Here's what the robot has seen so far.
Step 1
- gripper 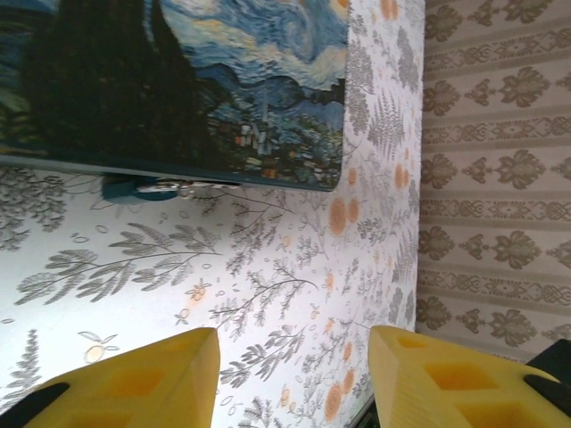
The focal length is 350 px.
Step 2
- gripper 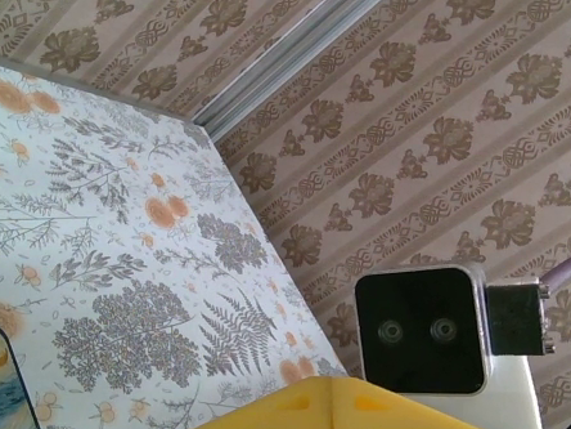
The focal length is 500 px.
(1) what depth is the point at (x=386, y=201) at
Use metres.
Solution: around 0.725 meters
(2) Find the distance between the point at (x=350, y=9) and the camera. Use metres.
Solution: around 0.745 meters
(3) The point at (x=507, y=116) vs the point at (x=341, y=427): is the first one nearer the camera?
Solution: no
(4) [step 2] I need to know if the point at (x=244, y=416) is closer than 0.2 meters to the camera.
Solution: yes
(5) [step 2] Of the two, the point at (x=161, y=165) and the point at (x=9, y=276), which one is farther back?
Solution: the point at (x=161, y=165)
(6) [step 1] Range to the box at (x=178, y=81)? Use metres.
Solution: around 0.103 meters
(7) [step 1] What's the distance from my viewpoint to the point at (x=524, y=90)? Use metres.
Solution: around 0.595 meters
